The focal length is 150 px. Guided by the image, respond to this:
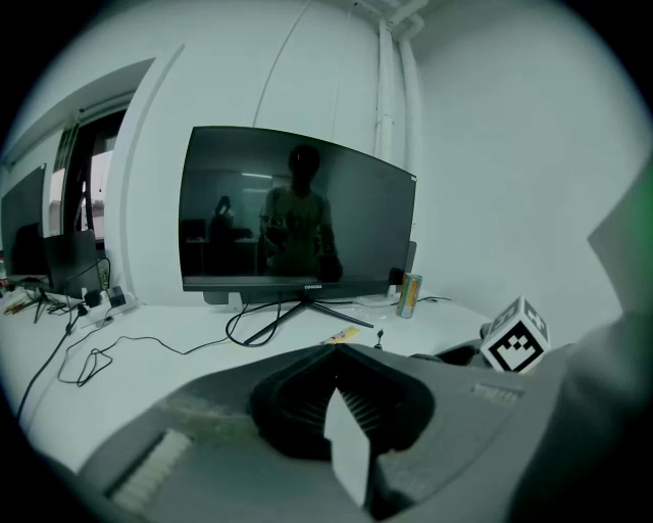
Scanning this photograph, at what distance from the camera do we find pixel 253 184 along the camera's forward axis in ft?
0.901

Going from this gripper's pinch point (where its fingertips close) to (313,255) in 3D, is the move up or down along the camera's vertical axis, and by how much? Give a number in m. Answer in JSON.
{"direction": "up", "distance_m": 0.072}

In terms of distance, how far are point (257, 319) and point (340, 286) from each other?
0.239 m

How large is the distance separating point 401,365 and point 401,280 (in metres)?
0.468

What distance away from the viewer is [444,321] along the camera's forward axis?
0.443 meters

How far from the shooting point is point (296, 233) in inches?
13.07

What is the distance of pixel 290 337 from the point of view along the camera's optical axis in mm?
333

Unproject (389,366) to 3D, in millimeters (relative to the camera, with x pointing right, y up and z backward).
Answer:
(30, -51, -66)

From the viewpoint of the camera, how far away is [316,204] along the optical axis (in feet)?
1.091

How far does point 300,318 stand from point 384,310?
0.939ft

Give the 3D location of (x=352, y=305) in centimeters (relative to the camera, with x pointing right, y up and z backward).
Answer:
(7.7, -14.2, -50.2)

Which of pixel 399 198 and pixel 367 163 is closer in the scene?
pixel 367 163

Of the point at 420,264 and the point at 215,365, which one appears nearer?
the point at 215,365

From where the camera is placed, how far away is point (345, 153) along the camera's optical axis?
0.324 meters

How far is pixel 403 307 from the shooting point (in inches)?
17.93

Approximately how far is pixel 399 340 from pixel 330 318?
0.651 ft

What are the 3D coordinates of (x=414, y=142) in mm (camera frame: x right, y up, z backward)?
(421, 601, -587)

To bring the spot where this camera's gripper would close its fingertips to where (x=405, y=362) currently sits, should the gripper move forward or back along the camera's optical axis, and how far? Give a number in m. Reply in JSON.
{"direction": "back", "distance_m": 0.041}

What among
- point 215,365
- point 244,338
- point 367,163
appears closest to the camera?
point 215,365

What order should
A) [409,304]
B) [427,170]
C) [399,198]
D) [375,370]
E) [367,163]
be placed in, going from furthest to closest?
[427,170]
[409,304]
[399,198]
[367,163]
[375,370]

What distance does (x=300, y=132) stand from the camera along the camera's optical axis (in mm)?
462

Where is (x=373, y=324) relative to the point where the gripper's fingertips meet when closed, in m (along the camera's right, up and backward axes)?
(0.120, -0.122, -0.309)

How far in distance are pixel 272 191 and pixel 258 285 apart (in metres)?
0.208

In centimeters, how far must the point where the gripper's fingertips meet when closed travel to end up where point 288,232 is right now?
26.6

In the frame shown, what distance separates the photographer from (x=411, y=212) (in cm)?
43.8

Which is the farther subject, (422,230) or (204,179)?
(422,230)

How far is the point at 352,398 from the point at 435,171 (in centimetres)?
101.6
